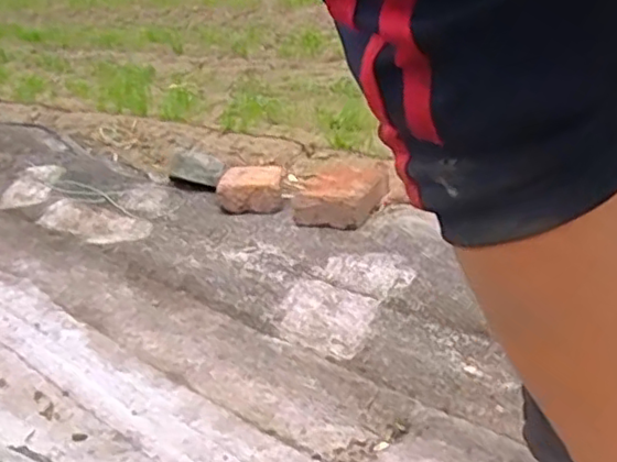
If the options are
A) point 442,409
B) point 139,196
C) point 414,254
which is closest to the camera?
point 442,409

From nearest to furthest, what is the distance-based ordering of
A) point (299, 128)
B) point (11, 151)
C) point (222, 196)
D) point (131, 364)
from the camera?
point (131, 364)
point (222, 196)
point (11, 151)
point (299, 128)

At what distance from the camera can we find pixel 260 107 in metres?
2.274

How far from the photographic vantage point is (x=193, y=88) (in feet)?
8.522

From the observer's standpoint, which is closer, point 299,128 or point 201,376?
point 201,376

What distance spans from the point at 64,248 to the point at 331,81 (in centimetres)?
146.3

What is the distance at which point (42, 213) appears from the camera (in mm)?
1325

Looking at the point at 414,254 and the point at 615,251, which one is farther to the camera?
the point at 414,254

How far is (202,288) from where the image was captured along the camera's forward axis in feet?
3.355

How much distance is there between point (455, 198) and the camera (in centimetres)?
27.7

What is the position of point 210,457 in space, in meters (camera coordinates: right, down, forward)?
(-0.099, 0.226, 0.694)

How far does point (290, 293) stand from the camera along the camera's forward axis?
985 mm

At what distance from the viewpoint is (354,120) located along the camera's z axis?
203.7 centimetres

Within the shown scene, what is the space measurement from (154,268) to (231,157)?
88.4 centimetres

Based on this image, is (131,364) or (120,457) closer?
(120,457)

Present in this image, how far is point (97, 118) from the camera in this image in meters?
2.371

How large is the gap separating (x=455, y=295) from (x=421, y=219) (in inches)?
8.86

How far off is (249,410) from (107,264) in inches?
18.34

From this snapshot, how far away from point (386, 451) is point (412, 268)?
0.345m

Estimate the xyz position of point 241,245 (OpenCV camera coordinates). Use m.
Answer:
(-0.110, 0.024, 1.116)

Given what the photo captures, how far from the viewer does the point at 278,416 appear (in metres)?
0.755

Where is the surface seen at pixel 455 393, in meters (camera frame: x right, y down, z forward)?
(0.159, 0.177, 0.778)

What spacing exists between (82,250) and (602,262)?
101.6 centimetres
